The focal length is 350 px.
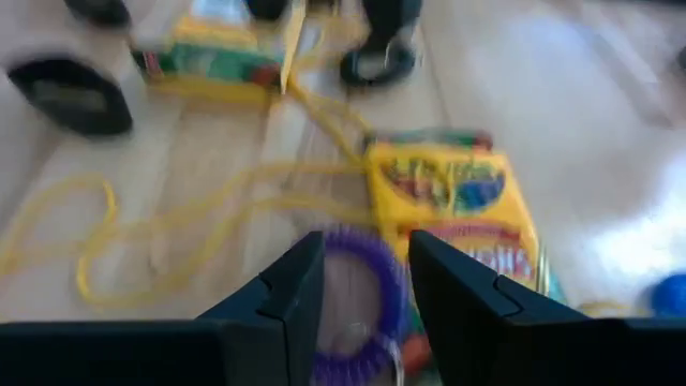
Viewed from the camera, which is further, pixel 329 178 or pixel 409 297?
pixel 329 178

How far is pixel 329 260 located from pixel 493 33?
0.24 m

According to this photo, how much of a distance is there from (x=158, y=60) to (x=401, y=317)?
0.545ft

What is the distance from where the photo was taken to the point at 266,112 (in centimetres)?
18.3

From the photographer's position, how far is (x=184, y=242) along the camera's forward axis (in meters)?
0.13

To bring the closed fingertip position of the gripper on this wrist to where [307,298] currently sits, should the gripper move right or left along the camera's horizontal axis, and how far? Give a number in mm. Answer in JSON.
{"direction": "left", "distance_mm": 18}

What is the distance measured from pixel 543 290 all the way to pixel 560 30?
26.0cm

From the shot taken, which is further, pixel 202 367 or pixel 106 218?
pixel 106 218

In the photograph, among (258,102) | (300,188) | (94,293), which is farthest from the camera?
(258,102)

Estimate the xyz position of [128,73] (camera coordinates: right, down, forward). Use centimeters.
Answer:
(-11.4, -6.3, 18.6)

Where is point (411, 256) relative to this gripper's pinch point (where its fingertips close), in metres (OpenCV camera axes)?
(0.011, 0.001, -0.002)

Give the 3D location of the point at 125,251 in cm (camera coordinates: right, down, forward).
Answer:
(-8.0, 2.2, 12.9)

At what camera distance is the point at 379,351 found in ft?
0.36

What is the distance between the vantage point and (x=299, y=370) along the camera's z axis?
0.232 ft

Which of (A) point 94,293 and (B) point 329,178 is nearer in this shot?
(A) point 94,293

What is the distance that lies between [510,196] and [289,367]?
0.432 feet

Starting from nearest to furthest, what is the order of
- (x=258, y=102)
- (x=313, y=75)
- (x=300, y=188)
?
(x=300, y=188) < (x=258, y=102) < (x=313, y=75)

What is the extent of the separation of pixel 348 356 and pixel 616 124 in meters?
0.23

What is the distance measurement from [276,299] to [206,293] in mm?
72

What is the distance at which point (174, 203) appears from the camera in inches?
5.67

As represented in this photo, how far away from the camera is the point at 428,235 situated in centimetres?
10.2

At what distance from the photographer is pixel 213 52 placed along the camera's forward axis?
0.612 feet

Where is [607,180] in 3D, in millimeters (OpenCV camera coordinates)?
(146, -6, 190)

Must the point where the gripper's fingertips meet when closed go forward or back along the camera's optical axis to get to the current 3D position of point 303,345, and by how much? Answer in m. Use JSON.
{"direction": "back", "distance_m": 0.035}

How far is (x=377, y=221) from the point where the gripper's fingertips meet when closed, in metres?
0.03

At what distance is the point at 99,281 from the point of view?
12.1 cm

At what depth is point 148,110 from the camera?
17.2cm
